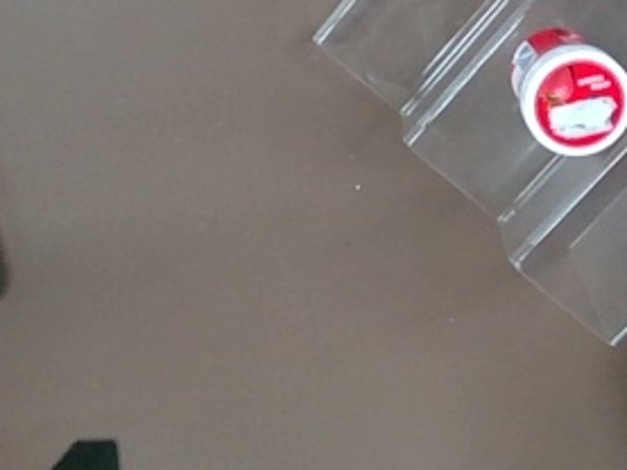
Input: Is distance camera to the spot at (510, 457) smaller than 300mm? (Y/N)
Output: N
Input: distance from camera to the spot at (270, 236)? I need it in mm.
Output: 637
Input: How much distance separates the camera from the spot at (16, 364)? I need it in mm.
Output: 695
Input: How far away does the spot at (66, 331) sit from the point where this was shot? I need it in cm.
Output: 68.1
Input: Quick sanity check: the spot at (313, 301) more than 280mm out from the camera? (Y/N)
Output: Y
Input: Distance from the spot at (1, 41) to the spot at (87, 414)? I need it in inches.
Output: 11.1
